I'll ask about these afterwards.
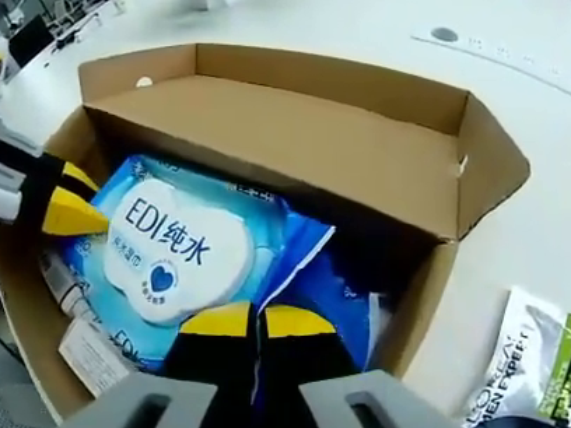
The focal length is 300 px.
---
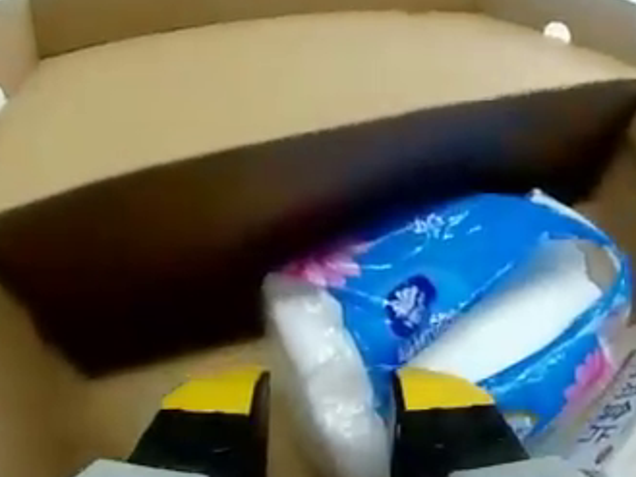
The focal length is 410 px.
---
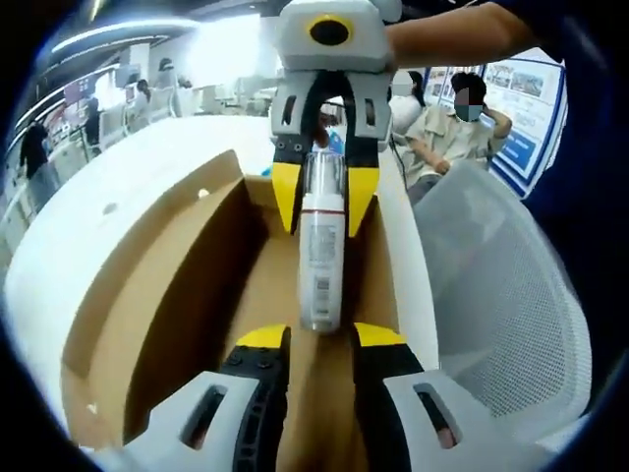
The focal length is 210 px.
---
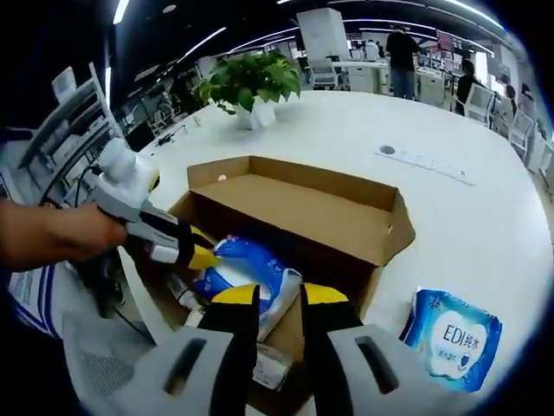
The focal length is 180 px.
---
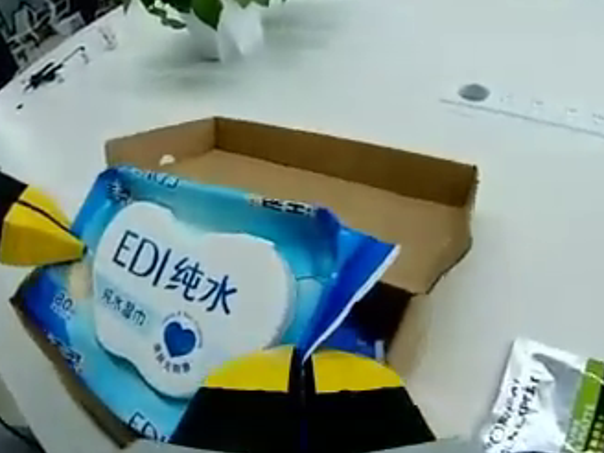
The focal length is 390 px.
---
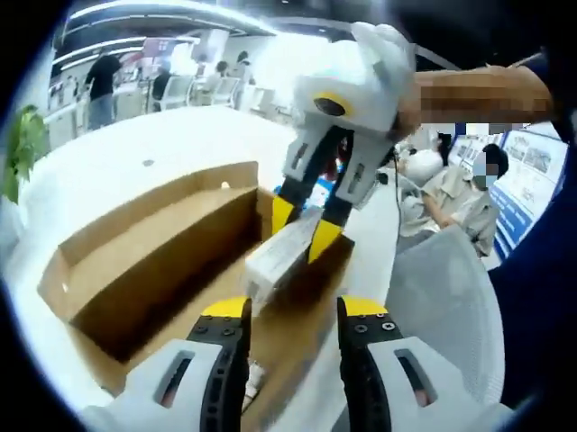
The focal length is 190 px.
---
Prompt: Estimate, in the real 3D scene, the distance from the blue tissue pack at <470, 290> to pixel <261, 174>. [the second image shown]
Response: approx. 7.5 centimeters

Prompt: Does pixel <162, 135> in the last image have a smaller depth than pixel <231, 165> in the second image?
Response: no

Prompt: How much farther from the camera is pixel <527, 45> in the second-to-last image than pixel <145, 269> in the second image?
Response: 38.9 centimeters

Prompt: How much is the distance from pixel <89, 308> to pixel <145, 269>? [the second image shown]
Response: approx. 2.6 centimeters

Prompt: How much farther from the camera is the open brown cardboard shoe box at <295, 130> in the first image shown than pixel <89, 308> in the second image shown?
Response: 6.4 centimeters

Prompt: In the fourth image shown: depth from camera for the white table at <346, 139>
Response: approx. 44.3 centimeters

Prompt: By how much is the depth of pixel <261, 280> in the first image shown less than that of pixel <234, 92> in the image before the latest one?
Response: 44.5 centimeters

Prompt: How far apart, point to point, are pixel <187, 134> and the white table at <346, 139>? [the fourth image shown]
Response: approx. 87.6 centimeters

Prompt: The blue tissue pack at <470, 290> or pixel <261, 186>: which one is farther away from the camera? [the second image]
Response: the blue tissue pack at <470, 290>

